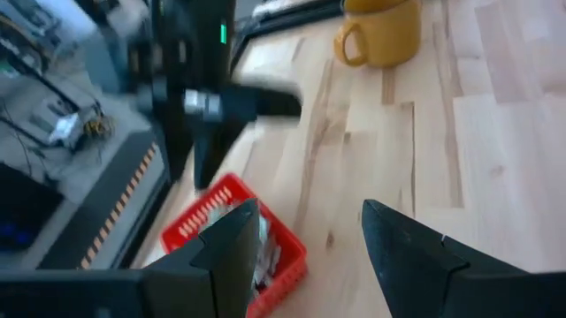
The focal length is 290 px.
Suppose the image is cut in two down the middle and only the right piece is saved. Is the yellow mug in the saved piece? yes
If I crop the image to keep only what lies left of the gripper, will the yellow mug still be in the crop? no
